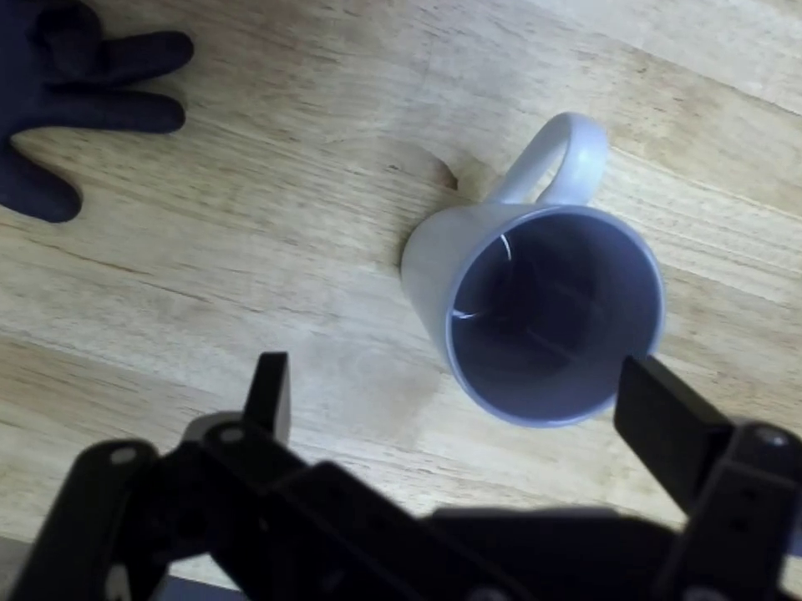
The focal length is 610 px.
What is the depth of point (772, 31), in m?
0.34
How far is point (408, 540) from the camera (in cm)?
8.2
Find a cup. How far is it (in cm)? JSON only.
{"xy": [530, 274], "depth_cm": 33.1}
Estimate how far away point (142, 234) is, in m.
0.33
